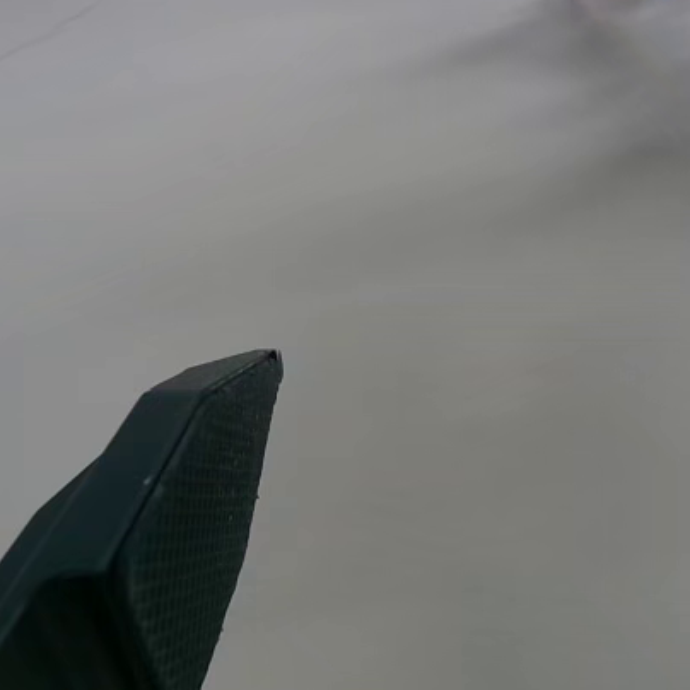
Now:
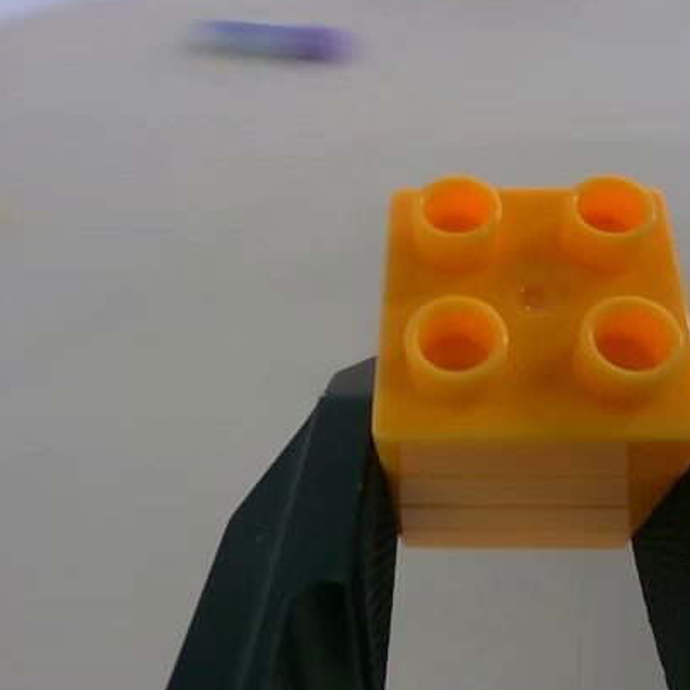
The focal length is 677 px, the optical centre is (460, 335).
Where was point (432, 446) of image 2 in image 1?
moved
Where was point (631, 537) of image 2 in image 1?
on the gripper
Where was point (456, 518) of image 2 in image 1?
moved
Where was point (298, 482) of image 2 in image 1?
on the gripper
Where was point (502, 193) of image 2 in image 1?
moved
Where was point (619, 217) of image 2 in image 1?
moved
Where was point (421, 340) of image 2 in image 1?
moved
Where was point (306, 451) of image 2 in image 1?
on the gripper
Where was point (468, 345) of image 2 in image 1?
moved
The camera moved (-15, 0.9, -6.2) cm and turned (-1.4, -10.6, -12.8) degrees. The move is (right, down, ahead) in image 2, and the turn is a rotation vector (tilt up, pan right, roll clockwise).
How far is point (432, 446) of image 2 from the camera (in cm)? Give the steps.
In image 1: it moved, so can't triangulate
Depth by eye ≈ 6.8 cm
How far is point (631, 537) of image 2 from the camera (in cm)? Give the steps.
In image 1: it moves with the camera, so can't triangulate
Depth by eye ≈ 8.7 cm
